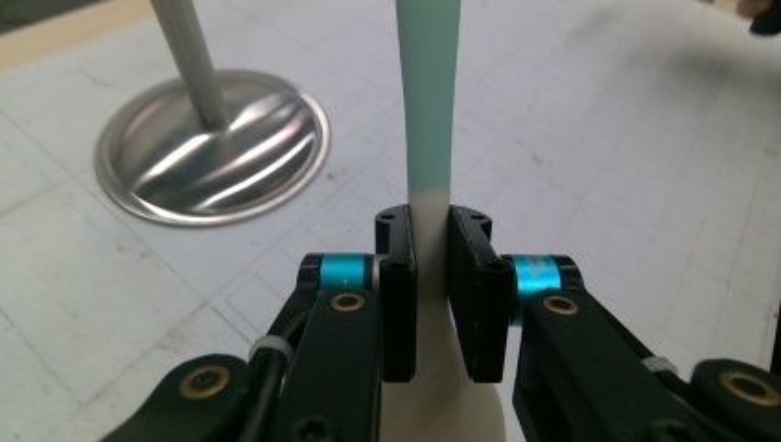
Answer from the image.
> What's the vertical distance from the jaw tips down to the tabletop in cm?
10.2 centimeters.
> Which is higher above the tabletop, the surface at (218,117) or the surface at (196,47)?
The surface at (196,47).
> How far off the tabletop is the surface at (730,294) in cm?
0.0 centimeters.
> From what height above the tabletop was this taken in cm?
19.7 centimeters.
